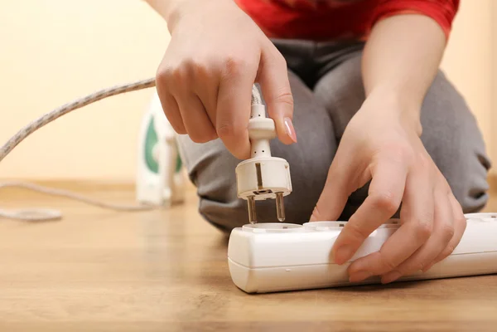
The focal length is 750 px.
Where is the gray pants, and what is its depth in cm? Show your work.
Pixel: (325, 132)
Edge pixels: (185, 162), (474, 119)
Apparent size = √((474 - 185)² + (162 - 119)²) = 292 px
Physical size ≈ 33.5 cm
Depth = focal length · physical size / apparent size = 750 · 33.5 / 292 = 86.0 cm
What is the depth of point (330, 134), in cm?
86.9
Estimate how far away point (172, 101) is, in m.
0.636
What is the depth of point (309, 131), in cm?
85.2
